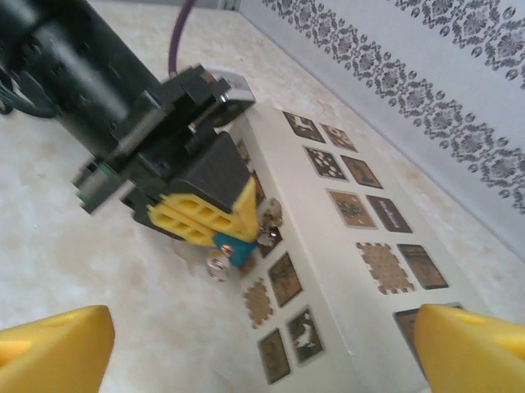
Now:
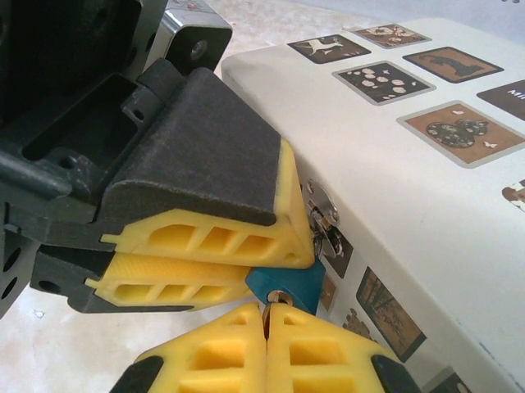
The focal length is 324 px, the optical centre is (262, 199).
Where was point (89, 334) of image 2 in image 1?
[67, 249]
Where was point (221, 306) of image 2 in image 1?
[156, 262]
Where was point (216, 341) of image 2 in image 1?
moved
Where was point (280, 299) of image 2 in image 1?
on the gripper
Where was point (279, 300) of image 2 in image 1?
on the gripper
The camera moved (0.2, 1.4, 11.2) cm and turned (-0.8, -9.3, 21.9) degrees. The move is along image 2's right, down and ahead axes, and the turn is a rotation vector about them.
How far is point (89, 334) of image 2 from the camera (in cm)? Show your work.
Match in image 1: (67, 249)
Lens distortion: small
Corrected for the turn = (67, 249) rotated by (0.8, 9.3, -21.9) degrees = (161, 295)
Parallax in x = 161 - 89 = 72 px
Pixels from centre = 161 - 262 = -101 px
Depth = (focal length · move right - pixels from centre · move ahead) / parallax = (324 · 0.2 - (-101) · 11.2) / 72 = (64.8 - (-1131.2)) / 72 = 1196 / 72 = 16.6 cm
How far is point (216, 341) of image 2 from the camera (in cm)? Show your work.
Match in image 1: it moved, so can't triangulate
Estimated depth ≈ 7.1 cm
